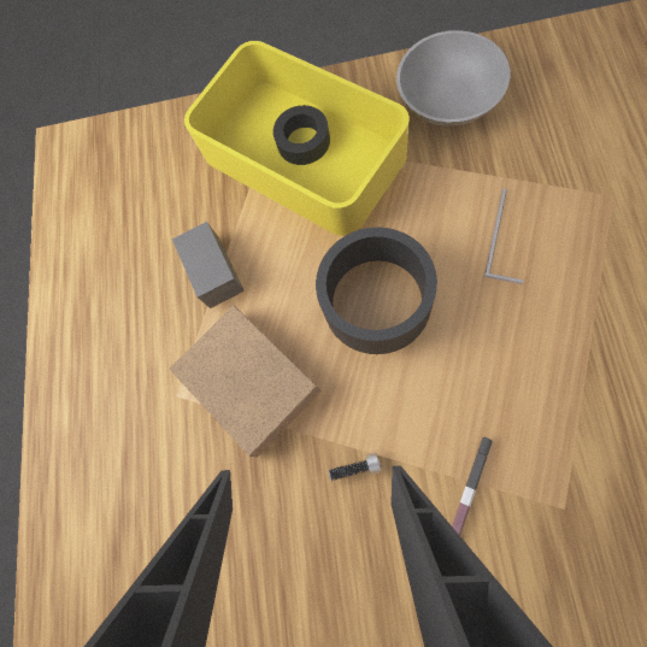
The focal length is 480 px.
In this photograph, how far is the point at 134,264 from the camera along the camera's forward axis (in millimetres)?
457

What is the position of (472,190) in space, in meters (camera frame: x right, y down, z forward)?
(0.133, -0.118, 0.432)

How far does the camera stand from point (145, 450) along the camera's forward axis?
15.99 inches

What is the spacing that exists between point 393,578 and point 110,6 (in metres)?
2.023

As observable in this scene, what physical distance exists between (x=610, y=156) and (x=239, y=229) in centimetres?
33.7

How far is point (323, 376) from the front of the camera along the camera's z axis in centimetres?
40.4

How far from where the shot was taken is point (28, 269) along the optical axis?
4.715ft

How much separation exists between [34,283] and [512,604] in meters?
0.494

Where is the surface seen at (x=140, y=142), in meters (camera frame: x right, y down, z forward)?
(-0.187, -0.185, 0.495)

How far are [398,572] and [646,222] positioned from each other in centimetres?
34.7

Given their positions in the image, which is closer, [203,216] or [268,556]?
[268,556]

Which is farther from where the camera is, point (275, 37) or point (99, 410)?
point (275, 37)

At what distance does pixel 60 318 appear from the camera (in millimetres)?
451

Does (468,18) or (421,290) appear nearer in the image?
(421,290)

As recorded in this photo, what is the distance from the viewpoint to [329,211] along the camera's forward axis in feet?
1.307

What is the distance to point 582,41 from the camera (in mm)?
461

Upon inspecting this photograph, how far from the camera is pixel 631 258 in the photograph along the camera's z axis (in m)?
0.398
